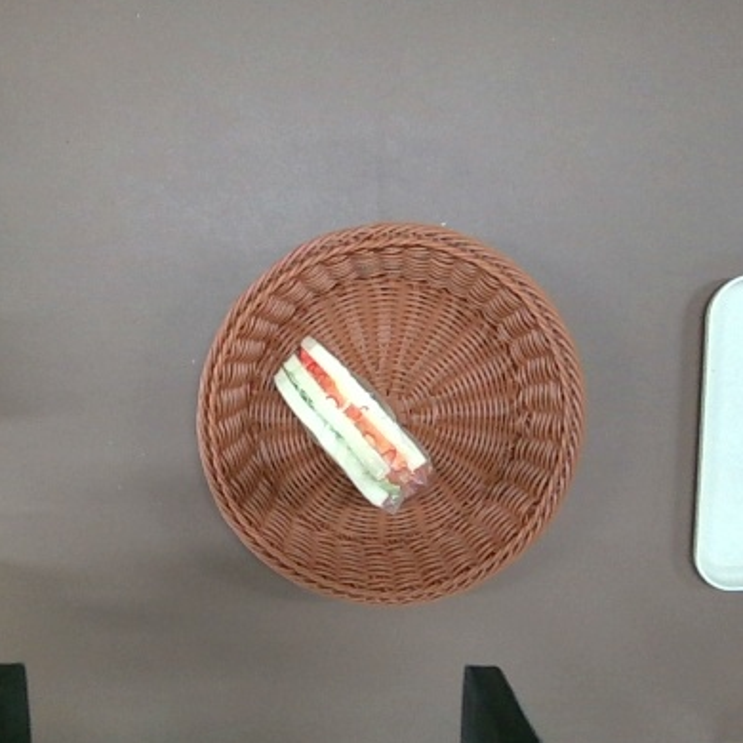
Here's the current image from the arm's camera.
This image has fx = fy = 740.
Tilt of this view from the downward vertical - 6°
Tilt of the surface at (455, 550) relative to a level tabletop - 47°
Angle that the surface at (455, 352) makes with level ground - 2°
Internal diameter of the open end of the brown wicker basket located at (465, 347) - 274 mm
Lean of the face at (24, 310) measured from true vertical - 90°
